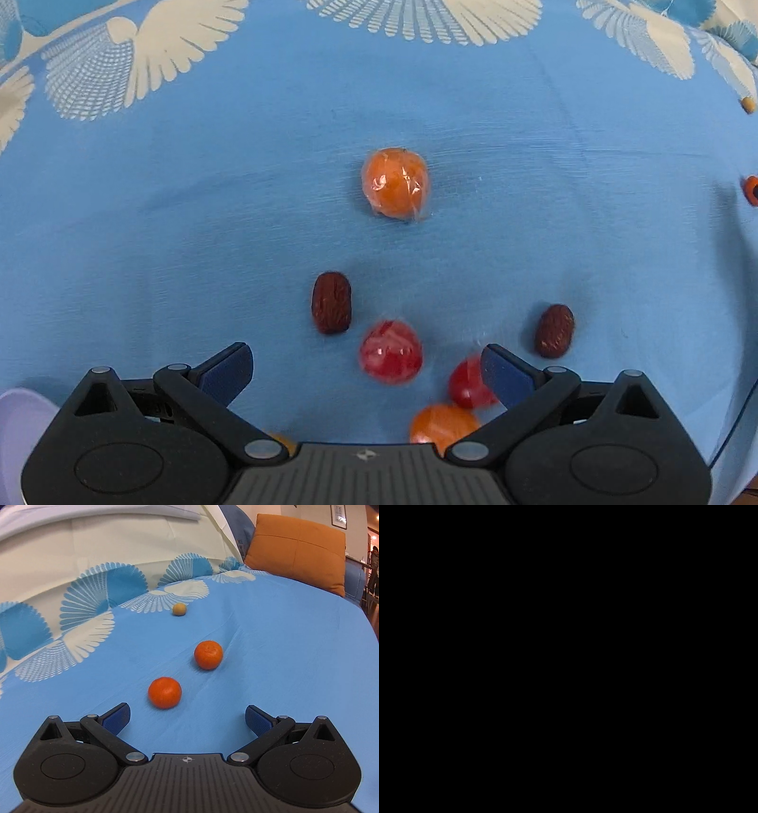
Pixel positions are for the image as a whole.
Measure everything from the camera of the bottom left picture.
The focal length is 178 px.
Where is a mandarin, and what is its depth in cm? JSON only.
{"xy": [165, 692], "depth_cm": 17.0}
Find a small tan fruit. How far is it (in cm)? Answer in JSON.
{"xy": [179, 609], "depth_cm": 33.1}
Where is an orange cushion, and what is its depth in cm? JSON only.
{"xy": [296, 550], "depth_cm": 56.8}
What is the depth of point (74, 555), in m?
0.297
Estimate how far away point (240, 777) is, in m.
0.046
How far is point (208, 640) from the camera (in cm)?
26.8
